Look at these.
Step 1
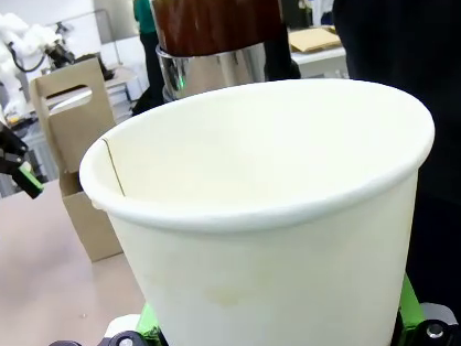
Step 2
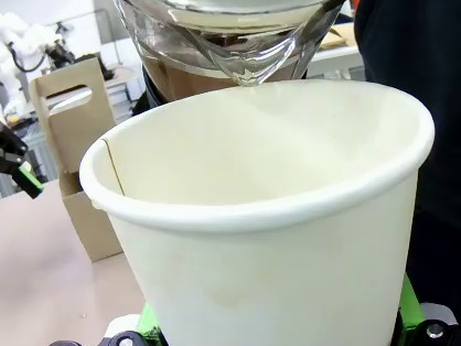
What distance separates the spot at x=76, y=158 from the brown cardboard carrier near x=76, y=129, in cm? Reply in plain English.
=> The Euclidean distance from the spot at x=76, y=158 to the brown cardboard carrier near x=76, y=129 measures 4 centimeters.
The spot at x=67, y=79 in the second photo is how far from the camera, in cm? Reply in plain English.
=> The camera sees the spot at x=67, y=79 in the second photo at a depth of 47 centimeters.
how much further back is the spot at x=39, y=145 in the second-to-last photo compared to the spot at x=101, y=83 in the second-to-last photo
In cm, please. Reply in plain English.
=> Compared with the spot at x=101, y=83 in the second-to-last photo, the spot at x=39, y=145 in the second-to-last photo is farther from the lens by 140 centimeters.
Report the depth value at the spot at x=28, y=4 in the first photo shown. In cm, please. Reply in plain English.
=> The spot at x=28, y=4 in the first photo shown appears at a camera distance of 521 centimeters.
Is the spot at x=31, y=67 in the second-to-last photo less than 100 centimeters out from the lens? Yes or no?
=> no
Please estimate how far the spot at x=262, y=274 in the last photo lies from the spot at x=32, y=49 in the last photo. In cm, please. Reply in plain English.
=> distance from the spot at x=262, y=274 in the last photo to the spot at x=32, y=49 in the last photo is roughly 218 centimeters
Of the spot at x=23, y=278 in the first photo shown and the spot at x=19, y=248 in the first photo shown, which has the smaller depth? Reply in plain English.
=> From the camera's viewpoint, the closer of the spot at x=23, y=278 in the first photo shown and the spot at x=19, y=248 in the first photo shown is the spot at x=23, y=278 in the first photo shown.
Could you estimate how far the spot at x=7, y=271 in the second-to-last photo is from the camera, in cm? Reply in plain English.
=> The estimated depth of the spot at x=7, y=271 in the second-to-last photo from the camera is 48 centimeters.
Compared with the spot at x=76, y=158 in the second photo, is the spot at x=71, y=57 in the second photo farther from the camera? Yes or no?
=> yes
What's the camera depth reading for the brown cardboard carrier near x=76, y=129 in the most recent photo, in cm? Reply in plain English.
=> As far as I can tell, the brown cardboard carrier near x=76, y=129 in the most recent photo is 49 centimeters from the camera.
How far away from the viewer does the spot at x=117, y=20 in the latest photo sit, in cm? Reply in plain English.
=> As far as I can tell, the spot at x=117, y=20 in the latest photo is 574 centimeters from the camera.
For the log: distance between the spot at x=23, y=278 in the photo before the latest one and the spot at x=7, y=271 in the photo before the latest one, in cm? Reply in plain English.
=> The segment joining the spot at x=23, y=278 in the photo before the latest one and the spot at x=7, y=271 in the photo before the latest one has a length of 4 centimeters.
